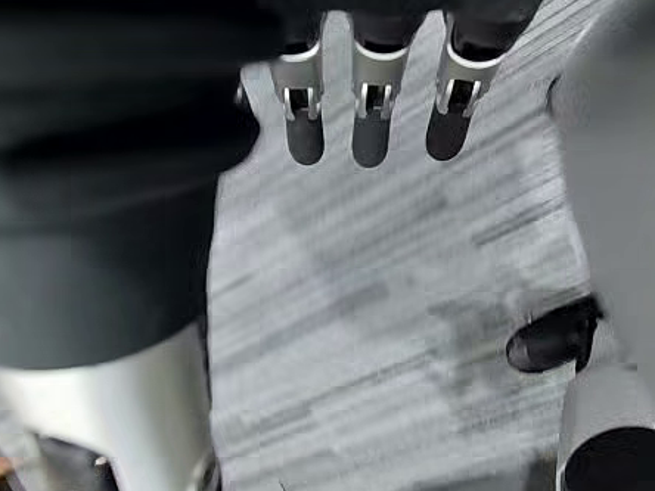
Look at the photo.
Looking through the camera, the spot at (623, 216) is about 9.0 cm away.
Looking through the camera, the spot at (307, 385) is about 81.9 cm away.
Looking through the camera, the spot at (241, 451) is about 89.3 cm away.
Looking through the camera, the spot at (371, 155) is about 19.0 cm away.
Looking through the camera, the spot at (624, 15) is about 8.9 cm away.
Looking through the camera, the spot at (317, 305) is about 79.2 cm away.
